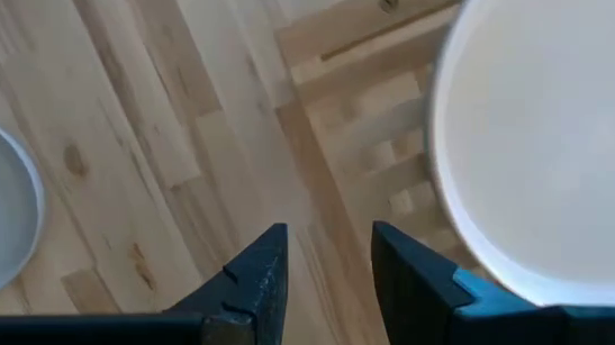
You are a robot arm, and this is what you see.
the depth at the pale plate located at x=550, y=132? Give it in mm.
169
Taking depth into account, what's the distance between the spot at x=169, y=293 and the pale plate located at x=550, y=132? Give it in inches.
13.8
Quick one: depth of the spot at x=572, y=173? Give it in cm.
17.0
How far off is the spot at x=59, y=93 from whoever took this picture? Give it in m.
0.338
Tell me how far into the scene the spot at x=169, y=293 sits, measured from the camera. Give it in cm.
36.6
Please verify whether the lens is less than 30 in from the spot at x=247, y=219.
Yep.
